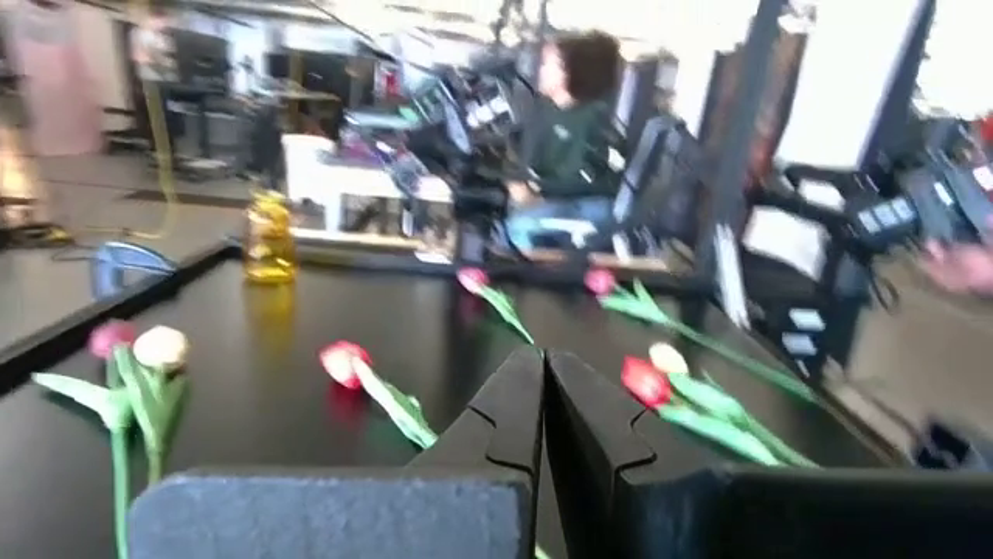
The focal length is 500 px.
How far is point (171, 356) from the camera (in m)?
0.426
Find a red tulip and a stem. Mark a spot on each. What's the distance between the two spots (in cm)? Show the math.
Red tulip: pixel (646, 382), depth ≈ 46.2 cm
Stem: pixel (118, 435), depth ≈ 34.6 cm
Gap across the image ≈ 40.0 cm
Depth gap = 46.2 - 34.6 = 11.6 cm
Straight-line distance = √(gap across the image² + depth gap²) = √(40.0² + 11.6²) = 41.6 cm
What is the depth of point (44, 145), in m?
4.527
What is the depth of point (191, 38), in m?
4.689
